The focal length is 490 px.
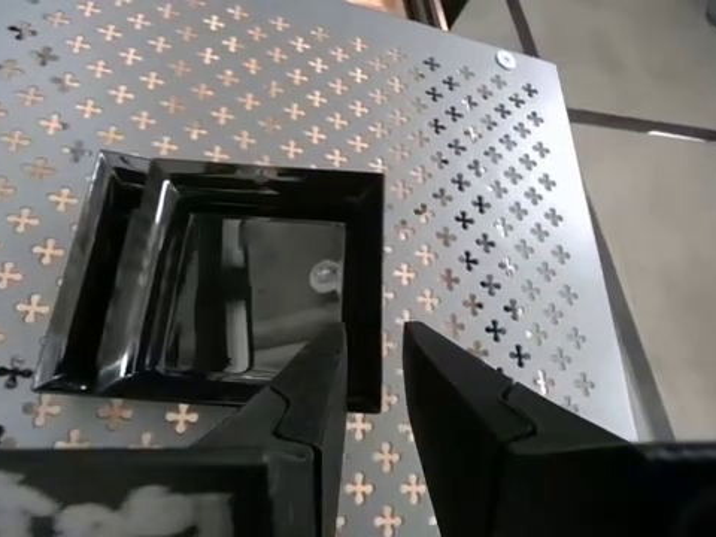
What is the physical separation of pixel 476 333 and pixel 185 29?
0.144 m

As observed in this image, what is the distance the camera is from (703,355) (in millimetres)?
1517

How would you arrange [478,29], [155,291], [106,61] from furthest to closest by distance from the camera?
[478,29] > [106,61] > [155,291]

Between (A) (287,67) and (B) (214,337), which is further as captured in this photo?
(A) (287,67)

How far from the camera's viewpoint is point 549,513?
52mm

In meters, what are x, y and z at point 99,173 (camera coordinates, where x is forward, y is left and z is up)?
(0.129, 0.071, 0.026)

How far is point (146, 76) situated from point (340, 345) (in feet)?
0.386

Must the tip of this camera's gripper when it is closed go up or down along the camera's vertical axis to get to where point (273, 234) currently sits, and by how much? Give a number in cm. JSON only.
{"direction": "up", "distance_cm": 2.8}

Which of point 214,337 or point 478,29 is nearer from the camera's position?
point 214,337

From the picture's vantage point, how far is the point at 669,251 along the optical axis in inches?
64.67

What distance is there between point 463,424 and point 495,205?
0.415 ft

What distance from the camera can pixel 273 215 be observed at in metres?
0.145

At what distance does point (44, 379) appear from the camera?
10.9 cm

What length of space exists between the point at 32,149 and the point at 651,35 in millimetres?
2636

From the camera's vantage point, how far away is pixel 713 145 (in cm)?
197.4

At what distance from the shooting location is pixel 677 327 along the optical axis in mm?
1524

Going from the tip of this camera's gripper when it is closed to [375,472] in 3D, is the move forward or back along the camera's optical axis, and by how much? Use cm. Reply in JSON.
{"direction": "forward", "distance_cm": 3.1}

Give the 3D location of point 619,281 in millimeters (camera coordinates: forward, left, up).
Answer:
(1512, -800, -39)

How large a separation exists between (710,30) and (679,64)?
425 millimetres

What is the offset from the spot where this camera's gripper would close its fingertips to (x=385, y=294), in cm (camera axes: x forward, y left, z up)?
(5.0, -0.3, 1.0)

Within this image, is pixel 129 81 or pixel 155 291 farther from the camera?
pixel 129 81

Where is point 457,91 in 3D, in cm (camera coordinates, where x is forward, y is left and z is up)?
(20.1, -4.1, 7.3)

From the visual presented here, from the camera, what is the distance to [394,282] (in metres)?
0.162

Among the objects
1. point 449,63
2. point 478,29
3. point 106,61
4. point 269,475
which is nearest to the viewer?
point 269,475

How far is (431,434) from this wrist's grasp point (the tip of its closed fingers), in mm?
25

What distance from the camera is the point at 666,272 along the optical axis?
1602mm
